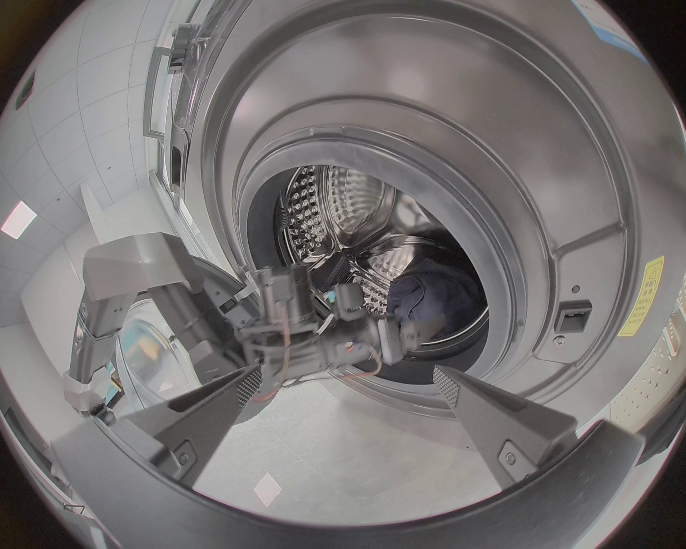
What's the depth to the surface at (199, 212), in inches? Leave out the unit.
10.2
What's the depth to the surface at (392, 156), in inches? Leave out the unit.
3.0
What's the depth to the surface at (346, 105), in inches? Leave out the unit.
3.0
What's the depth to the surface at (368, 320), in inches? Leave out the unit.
8.1
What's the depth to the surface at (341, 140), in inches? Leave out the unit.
3.3
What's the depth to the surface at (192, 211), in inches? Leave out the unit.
11.0
